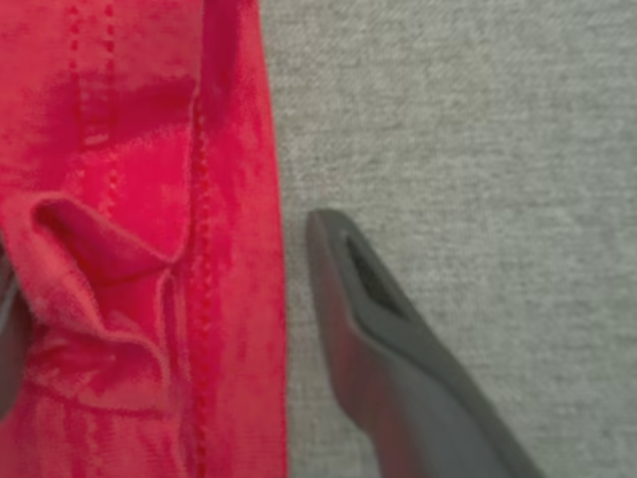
- What is the depth value of the spot at pixel (633, 402)? [centimetres] Number only.
= 10.4
- Distance of the spot at pixel (50, 56) from the lens? [centimetres] Number only.
= 8.8
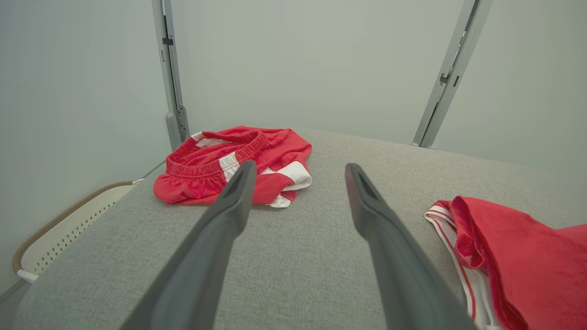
- What is the depth value of the spot at pixel (444, 271)? [centimetres] Number only.
= 23.5
- Distance of the spot at pixel (368, 198) from the lens? [centimetres] Number only.
= 8.4
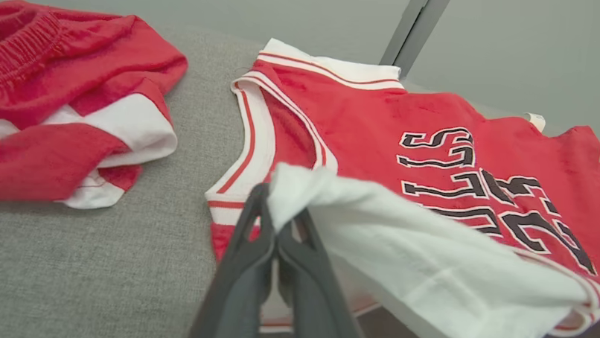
- What is the depth value of the spot at pixel (406, 35)? [centimetres] Number only.
= 80.7
- Distance of the spot at pixel (154, 270) from the lens? [centimetres] Number only.
= 17.2
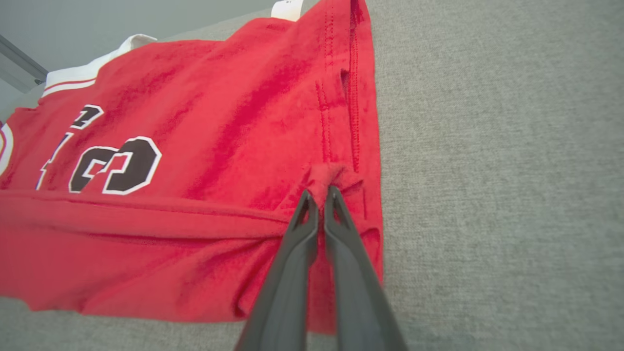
- What is the depth value of the spot at pixel (417, 148)? [centimetres] Number only.
= 12.7
- Distance of the spot at pixel (189, 170) from the lens? [centimetres] Number only.
= 14.5
